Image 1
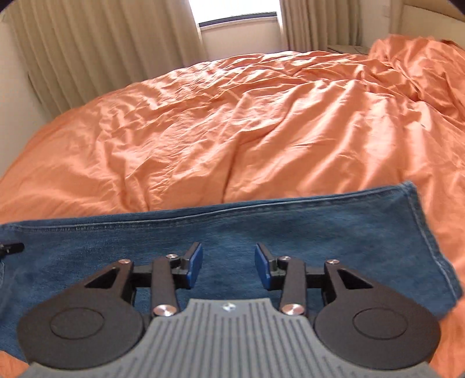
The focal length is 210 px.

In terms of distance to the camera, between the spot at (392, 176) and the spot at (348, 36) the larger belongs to the spot at (348, 36).
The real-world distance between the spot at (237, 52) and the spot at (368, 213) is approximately 59.0 inches.
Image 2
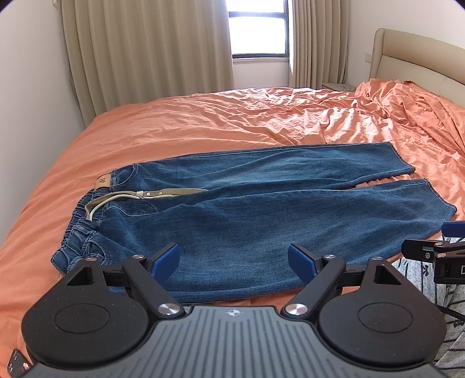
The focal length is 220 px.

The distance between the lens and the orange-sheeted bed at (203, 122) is 31.7 inches.
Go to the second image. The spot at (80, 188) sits 20.1 inches from the camera.
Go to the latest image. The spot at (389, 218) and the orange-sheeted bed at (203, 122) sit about 27.7 inches from each other.
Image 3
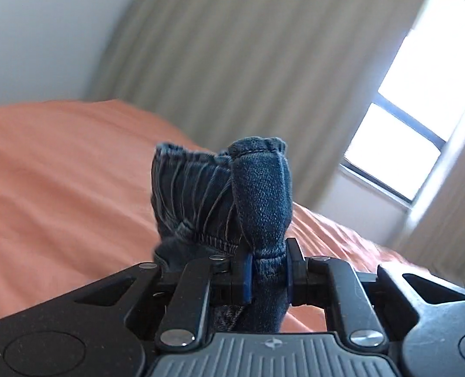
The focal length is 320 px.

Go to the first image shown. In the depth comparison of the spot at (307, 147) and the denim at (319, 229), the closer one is the denim at (319, 229).
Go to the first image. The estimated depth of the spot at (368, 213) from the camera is 8.0 inches.
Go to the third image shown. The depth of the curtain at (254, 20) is 59.3 inches.
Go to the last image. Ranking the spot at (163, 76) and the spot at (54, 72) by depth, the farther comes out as the spot at (163, 76).
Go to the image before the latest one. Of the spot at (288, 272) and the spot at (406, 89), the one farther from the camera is the spot at (406, 89).
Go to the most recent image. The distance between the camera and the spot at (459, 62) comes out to 63.9 inches.
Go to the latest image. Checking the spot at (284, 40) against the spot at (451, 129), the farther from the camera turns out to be the spot at (451, 129).
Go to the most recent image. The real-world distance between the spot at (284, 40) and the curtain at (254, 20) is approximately 7.6 inches.
